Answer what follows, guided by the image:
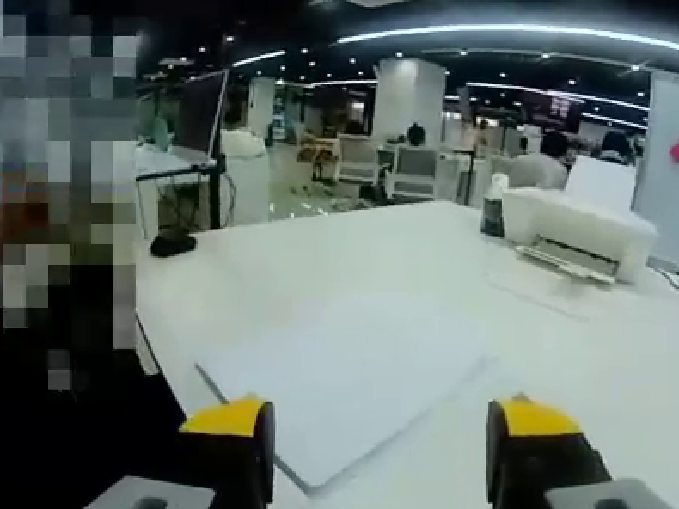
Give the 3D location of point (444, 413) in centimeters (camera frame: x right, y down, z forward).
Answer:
(10.2, 16.2, 33.0)

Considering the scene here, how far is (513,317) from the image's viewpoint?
53.0 cm

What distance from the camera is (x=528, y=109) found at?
2713mm

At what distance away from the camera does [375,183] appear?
3.825 metres

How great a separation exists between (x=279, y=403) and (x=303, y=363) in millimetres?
71

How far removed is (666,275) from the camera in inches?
29.00

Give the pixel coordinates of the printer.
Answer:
(576, 231)

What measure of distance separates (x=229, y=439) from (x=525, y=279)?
0.726 metres

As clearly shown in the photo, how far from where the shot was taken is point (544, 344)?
0.448 m

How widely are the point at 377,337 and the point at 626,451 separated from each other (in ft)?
1.116

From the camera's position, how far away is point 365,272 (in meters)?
0.669

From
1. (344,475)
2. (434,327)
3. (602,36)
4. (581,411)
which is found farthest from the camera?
(602,36)

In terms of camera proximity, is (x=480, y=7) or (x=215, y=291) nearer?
(x=215, y=291)

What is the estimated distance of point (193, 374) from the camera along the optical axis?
362mm

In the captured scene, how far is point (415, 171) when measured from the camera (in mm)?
3299

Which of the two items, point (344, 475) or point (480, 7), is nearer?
point (344, 475)

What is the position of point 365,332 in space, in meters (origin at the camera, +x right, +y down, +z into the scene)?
(0.033, 0.104, 0.473)

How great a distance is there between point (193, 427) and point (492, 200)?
1.007m
